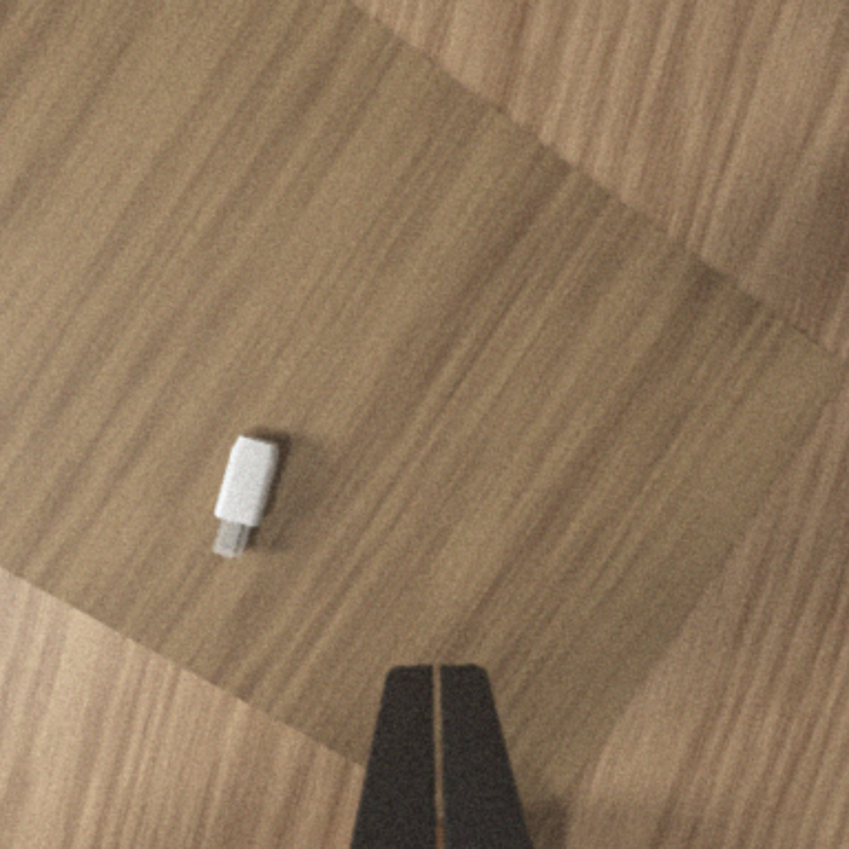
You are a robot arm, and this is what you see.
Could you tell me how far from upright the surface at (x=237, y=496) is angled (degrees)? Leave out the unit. 88
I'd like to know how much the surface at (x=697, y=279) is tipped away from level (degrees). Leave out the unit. 0
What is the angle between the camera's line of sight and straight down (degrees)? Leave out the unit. 9
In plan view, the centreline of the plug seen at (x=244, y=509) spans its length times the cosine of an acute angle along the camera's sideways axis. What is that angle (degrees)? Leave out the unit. 74
